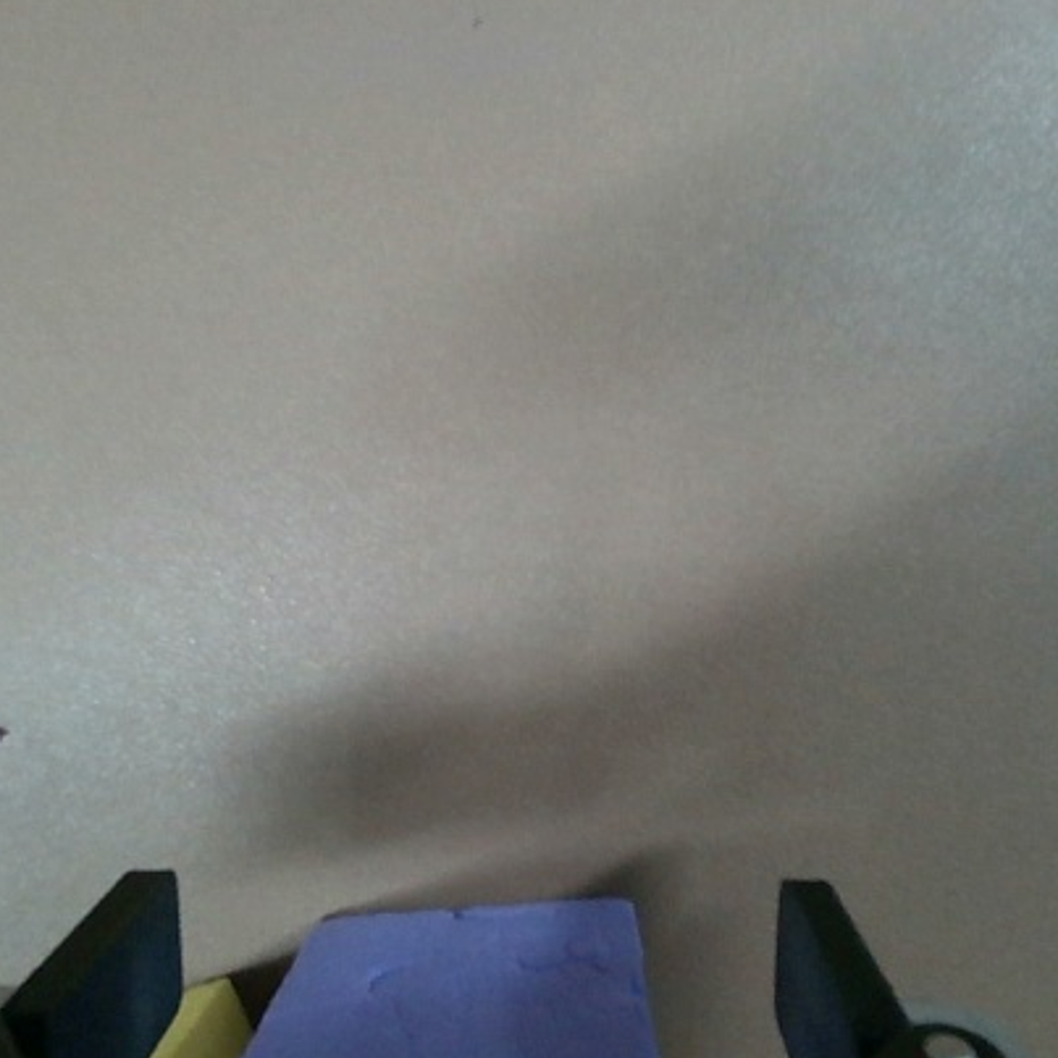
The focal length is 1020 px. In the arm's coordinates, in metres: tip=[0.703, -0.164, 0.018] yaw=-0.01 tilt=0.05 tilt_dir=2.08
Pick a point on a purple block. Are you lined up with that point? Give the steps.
Purple block: at (486, 1033)
Spot straight below the gripper: (490, 881)
Gap right in the picture ≈ 0.003 m
Gap up in the picture ≈ -0.006 m
Picture right, in the arm's axes = (cos(yaw), sin(yaw)) = (cos(-0.01), sin(-0.01)) = (1.000, -0.010)
Picture up, in the arm's axes = (-sin(yaw), cos(yaw)) = (0.010, 1.000)
Move = gap right × picture right + gap up × picture up = 0.003 × (1.000, -0.010) + (-0.006) × (0.010, 1.000) = (0.003, -0.006) m
Target = tip + move = (0.703, -0.164) + (0.003, -0.006) = (0.706, -0.170) m
Distance to move = √(0.003² + (-0.006)²) = 0.007 m
Lined up (within 0.02 m)? 0.007 < 0.02, so yes
